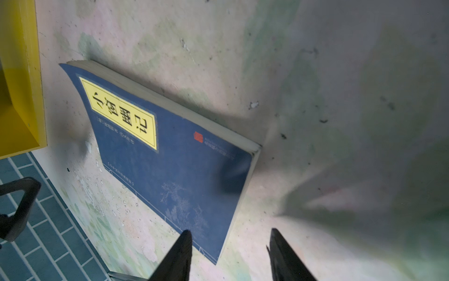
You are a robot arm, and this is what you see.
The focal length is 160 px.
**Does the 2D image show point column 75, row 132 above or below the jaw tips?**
above

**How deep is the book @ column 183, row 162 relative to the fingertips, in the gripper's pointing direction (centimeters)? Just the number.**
4.2

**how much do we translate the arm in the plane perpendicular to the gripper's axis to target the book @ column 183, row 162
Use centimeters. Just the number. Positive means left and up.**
[+3.3, +2.3]

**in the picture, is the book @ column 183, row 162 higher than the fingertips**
yes

